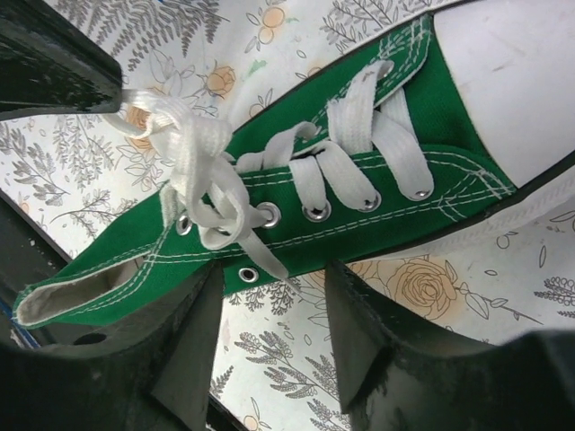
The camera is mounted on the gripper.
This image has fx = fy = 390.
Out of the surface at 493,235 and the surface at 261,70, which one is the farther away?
The surface at 261,70
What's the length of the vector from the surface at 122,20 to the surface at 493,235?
Around 258 mm
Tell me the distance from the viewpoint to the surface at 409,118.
Around 135 mm
